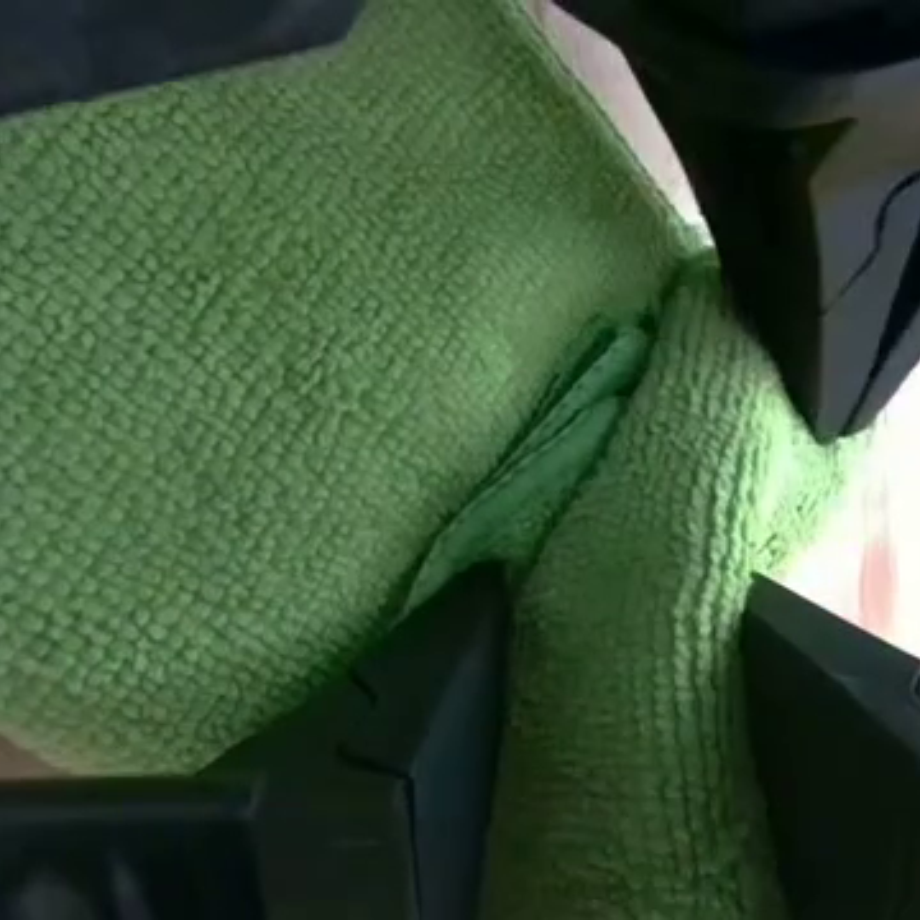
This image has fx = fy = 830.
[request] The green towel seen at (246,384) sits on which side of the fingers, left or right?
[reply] Left.
